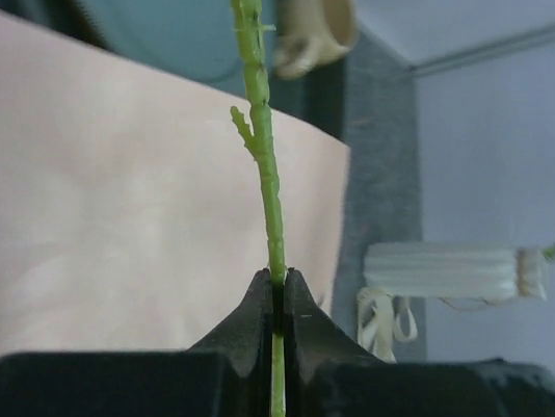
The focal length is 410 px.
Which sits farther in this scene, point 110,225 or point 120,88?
point 110,225

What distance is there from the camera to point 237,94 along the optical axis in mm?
374

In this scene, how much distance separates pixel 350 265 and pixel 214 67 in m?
0.36

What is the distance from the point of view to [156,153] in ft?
0.98

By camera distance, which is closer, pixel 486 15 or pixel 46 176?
pixel 46 176

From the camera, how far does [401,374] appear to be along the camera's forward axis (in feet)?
0.10

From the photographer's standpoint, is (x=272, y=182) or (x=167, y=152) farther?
(x=167, y=152)

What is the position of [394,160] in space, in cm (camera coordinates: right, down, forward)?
(21.9, -8.9, 76.1)

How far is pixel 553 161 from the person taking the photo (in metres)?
0.75

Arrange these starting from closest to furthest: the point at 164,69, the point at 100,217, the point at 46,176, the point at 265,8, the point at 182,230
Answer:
the point at 46,176
the point at 100,217
the point at 164,69
the point at 182,230
the point at 265,8

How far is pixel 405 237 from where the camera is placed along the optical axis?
0.78m

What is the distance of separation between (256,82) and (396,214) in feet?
2.29

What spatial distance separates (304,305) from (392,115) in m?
0.72

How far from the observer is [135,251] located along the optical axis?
0.32 meters

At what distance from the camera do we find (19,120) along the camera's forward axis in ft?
0.82

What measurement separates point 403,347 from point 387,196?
0.28 m

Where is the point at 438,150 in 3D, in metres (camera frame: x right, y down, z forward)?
(0.349, -0.126, 0.882)

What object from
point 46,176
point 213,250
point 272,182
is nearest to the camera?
point 272,182

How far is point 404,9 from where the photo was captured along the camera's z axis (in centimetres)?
68.1

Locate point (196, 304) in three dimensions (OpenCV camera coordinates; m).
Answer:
(-0.073, 0.087, 0.369)

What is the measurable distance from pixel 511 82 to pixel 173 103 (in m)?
0.76

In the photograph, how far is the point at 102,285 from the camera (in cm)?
30.4

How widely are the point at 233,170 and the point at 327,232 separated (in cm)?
16.8
